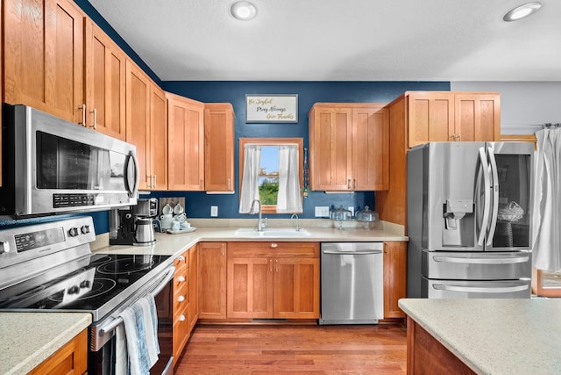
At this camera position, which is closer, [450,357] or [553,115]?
[450,357]

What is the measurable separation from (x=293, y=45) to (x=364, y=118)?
1.08 m

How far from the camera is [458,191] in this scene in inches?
93.5

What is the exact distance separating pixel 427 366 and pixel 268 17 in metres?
2.33

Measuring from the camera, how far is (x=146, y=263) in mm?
1688

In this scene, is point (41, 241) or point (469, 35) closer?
point (41, 241)

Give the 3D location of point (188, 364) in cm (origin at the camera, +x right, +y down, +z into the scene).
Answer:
(-70, 134, 213)

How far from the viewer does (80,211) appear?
1355 millimetres

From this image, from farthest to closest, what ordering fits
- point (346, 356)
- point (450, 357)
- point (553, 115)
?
1. point (553, 115)
2. point (346, 356)
3. point (450, 357)

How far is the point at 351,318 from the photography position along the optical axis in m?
2.67

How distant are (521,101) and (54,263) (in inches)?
184

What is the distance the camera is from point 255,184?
3377 mm

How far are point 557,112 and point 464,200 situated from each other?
7.20ft

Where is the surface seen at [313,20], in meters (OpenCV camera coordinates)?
(0.26, -1.30, 2.19)

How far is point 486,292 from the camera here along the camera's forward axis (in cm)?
238

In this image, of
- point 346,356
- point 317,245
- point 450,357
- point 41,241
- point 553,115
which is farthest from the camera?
point 553,115

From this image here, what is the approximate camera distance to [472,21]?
220cm

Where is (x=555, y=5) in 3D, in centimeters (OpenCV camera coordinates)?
(198, -131, 203)

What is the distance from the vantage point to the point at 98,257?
5.95ft

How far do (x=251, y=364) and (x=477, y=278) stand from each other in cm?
200

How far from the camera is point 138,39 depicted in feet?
8.09

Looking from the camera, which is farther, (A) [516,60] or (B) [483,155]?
(A) [516,60]

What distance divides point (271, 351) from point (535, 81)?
4161mm
